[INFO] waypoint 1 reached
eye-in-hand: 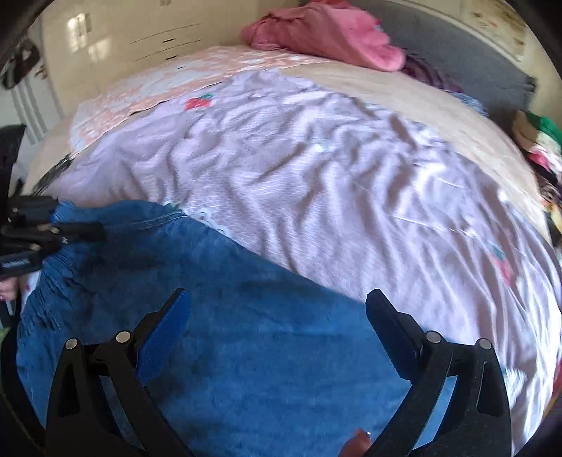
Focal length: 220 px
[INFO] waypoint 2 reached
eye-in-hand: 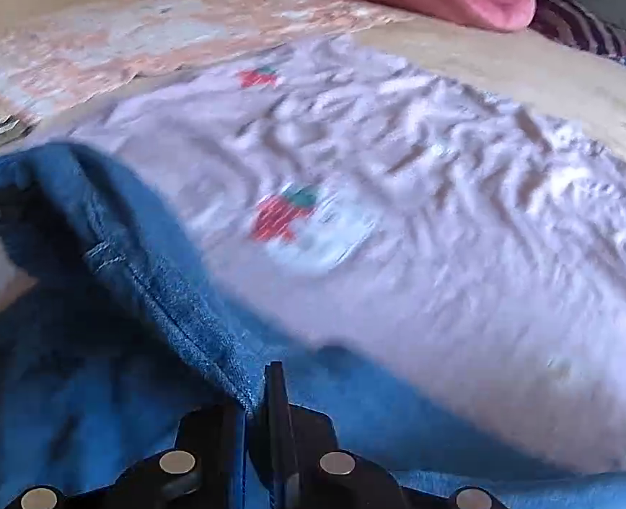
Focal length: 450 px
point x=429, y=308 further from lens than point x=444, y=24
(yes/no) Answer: no
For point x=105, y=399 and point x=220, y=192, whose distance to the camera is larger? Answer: point x=220, y=192
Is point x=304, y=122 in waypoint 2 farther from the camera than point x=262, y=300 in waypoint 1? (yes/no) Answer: yes
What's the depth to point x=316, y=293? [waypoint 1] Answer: 5.6 inches
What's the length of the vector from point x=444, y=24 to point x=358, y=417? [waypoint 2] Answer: 45.6 inches
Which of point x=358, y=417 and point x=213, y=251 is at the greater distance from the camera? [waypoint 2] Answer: point x=213, y=251
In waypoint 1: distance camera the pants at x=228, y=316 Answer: 5.3 inches
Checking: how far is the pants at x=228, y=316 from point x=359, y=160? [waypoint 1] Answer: 8.8 inches
